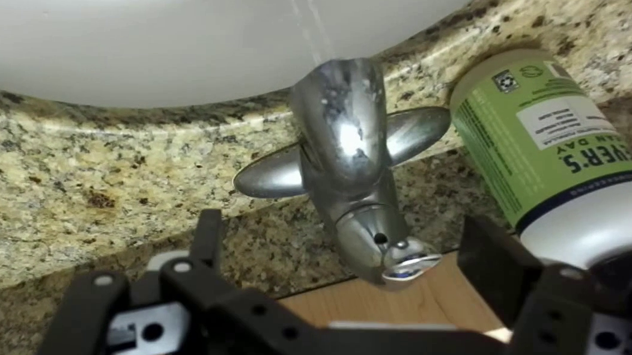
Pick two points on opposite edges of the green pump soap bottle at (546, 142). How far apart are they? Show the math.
Actual span ≈ 12.6 cm
Edges: (493, 55), (615, 256)
Span in the image = √((615 − 493)² + (256 − 55)²) = 235 px
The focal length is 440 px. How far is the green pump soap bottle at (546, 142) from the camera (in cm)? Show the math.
Distance = focal length × actual span / span in the image = 440 × 12.6 / 235 = 23.6 cm
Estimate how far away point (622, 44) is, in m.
0.282
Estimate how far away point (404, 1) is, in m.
0.257
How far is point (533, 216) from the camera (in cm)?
22.5
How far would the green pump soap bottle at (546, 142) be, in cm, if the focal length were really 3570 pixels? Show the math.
Distance = focal length × actual span / span in the image = 3570 × 12.6 / 235 = 191.4 cm
